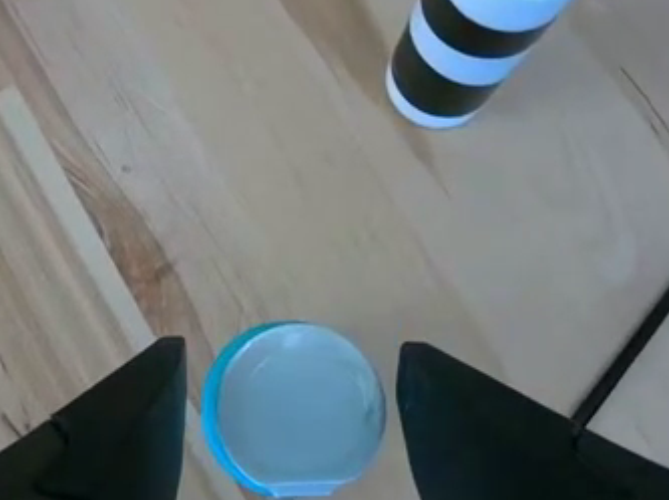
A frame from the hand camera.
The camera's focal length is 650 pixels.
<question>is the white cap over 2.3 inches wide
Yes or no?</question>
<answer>no</answer>
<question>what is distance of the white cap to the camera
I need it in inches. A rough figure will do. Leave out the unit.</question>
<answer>4</answer>
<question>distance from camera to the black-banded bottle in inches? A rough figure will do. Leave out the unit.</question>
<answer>6</answer>
